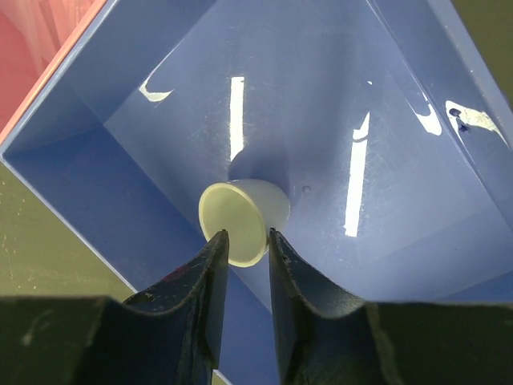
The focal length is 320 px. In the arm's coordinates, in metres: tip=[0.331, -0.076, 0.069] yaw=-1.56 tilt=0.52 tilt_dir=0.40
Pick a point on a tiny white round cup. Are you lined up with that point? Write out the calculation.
Tiny white round cup: pixel (227, 198)
Spot straight below the gripper: (256, 221)
Offset right in the image ≈ -0.017 m
Offset up in the image ≈ 0.010 m
Image right, in the arm's axes = (cos(yaw), sin(yaw)) = (cos(-1.56), sin(-1.56)) = (0.011, -1.000)
Image up, in the arm's axes = (-sin(yaw), cos(yaw)) = (1.000, 0.011)
Move = offset right × image right + offset up × image up = -0.017 × (0.011, -1.000) + 0.010 × (1.000, 0.011) = (0.010, 0.017) m
New position = tip + move = (0.331, -0.076) + (0.010, 0.017) = (0.341, -0.059) m
Distance to move = √(0.010² + 0.017²) = 0.01972 m
Lined up (within 0.02 m)? 0.01972 < 0.02, so yes
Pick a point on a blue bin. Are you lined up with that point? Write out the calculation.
Blue bin: pixel (367, 107)
Spot straight below the gripper: (256, 221)
Offset right in the image ≈ 0.052 m
Offset up in the image ≈ 0.056 m
Image right, in the arm's axes = (cos(yaw), sin(yaw)) = (cos(-1.56), sin(-1.56)) = (0.011, -1.000)
Image up, in the arm's axes = (-sin(yaw), cos(yaw)) = (1.000, 0.011)
Move = offset right × image right + offset up × image up = 0.052 × (0.011, -1.000) + 0.056 × (1.000, 0.011) = (0.057, -0.051) m
New position = tip + move = (0.331, -0.076) + (0.057, -0.051) = (0.388, -0.127) m
Distance to move = √(0.057² + (-0.051)²) = 0.076 m
Lined up (within 0.02 m)? 0.076 ≥ 0.02, so no
